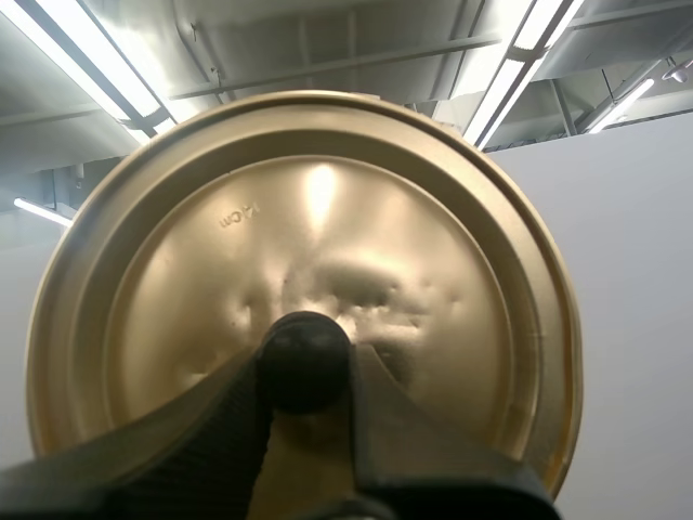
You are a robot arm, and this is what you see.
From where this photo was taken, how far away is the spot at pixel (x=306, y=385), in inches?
~4.7 inches.
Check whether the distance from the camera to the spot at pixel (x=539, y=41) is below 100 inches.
Yes.
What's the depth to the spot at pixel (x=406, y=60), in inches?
~87.4 inches.
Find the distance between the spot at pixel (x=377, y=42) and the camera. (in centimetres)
~204.3 centimetres.
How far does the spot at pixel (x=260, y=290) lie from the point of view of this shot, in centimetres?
~14.6 centimetres.
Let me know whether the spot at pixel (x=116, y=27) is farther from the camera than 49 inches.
Yes.
